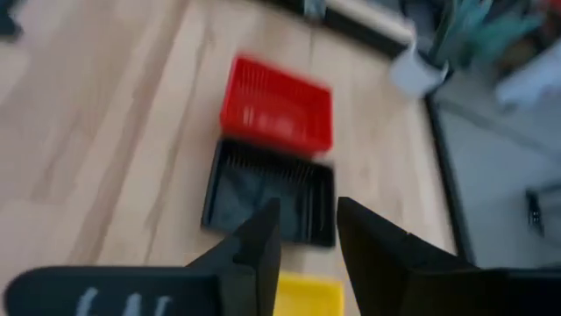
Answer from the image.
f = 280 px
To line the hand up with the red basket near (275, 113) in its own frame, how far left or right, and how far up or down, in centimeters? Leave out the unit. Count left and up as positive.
2.1, -3.4
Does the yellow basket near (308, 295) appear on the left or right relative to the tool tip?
right
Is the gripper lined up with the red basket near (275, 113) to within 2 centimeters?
no
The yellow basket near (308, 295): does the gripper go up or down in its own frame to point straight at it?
down
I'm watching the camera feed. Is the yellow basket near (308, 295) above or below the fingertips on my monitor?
below
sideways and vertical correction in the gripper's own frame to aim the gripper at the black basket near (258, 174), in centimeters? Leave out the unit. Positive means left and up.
4.2, -9.5
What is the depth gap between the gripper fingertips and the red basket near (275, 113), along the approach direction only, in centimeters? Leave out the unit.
35.0
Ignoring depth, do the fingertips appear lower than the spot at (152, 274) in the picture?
no
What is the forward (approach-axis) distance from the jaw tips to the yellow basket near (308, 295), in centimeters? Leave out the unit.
14.9
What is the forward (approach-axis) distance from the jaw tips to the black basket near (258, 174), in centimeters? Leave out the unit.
25.0
